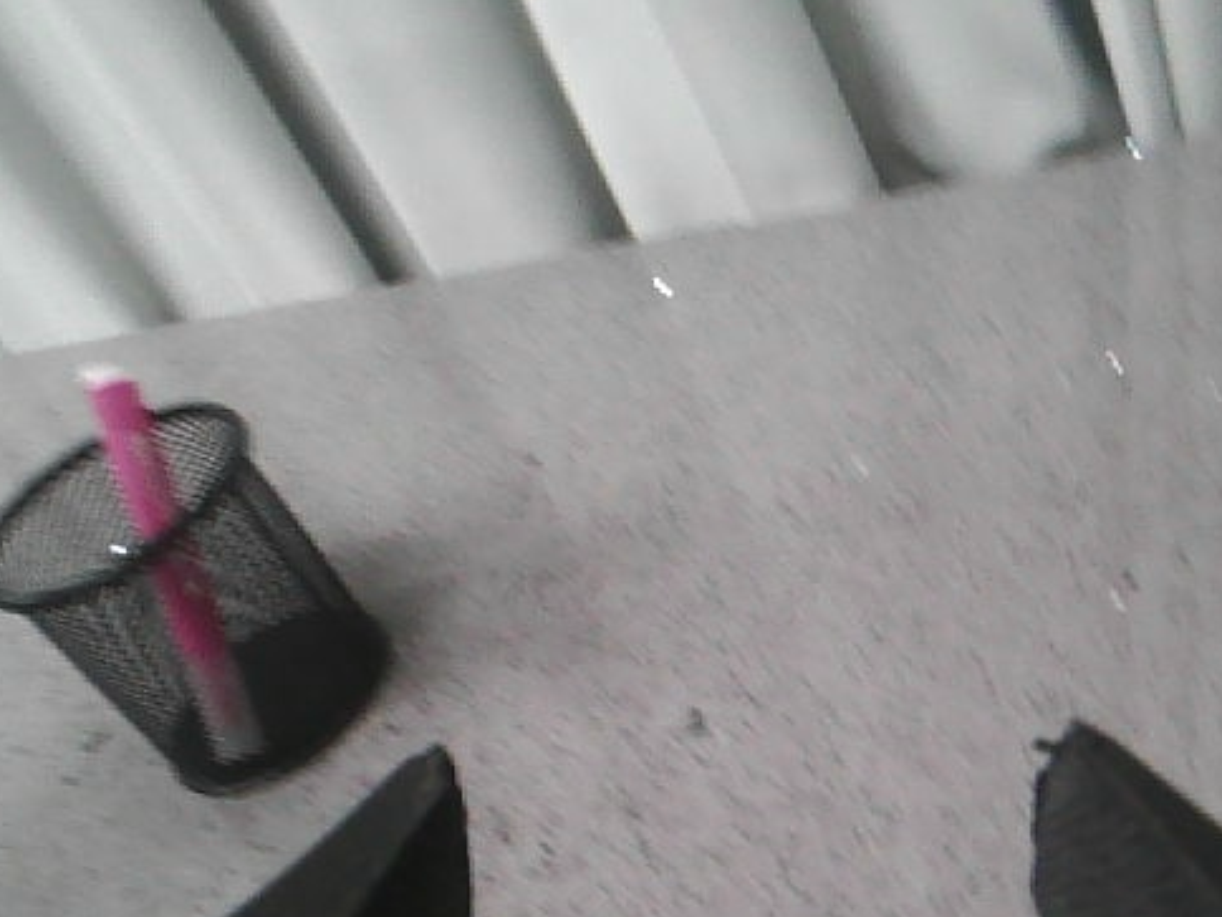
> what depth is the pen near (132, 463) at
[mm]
It's about 387 mm away.
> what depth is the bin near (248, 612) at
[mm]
It's about 402 mm away.
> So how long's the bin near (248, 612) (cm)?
close to 12.7 cm
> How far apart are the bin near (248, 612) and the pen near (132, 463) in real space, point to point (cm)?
Somewhere around 5.8 cm.
